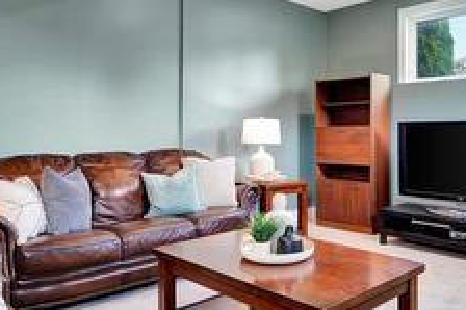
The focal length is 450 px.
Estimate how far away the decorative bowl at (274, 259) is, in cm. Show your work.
Opposite edges: (241, 253), (314, 252)
Real size ≈ 35.2 cm
Size in the image = √((314 − 241)² + (253 − 252)²) = 73 px
Distance = focal length × real size ÷ size in the image = 450 × 35.2 ÷ 73 = 217.0 cm
